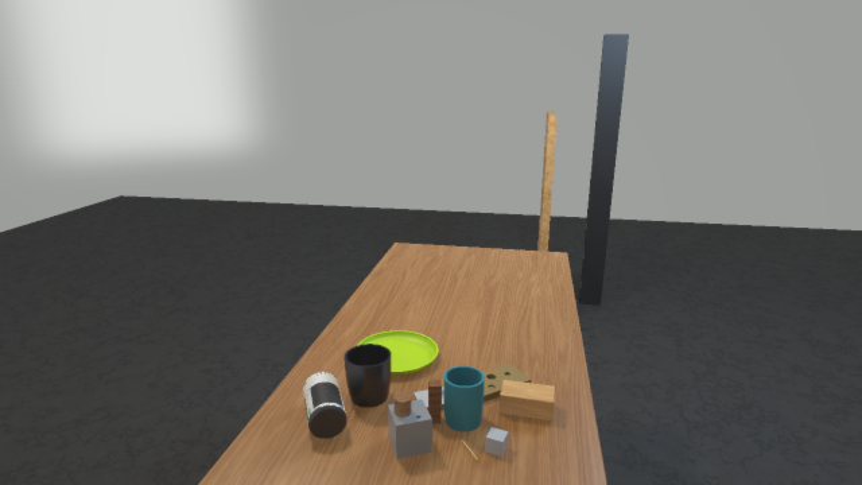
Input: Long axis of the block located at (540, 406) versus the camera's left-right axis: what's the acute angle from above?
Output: 13 degrees
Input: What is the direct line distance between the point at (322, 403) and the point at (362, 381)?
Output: 0.096 metres
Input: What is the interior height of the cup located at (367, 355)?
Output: 0.088 metres
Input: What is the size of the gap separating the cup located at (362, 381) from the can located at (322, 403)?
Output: 0.016 metres
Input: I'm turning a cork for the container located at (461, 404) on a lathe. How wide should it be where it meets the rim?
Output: 0.064 metres
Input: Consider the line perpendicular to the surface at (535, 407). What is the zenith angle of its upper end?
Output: 89 degrees
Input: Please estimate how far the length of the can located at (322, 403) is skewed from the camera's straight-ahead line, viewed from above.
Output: 17 degrees
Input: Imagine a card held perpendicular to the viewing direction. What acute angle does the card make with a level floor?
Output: 72 degrees
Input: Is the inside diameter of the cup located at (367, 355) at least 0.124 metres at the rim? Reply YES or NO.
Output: NO
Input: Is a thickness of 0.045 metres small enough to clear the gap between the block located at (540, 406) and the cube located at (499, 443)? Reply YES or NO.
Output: YES
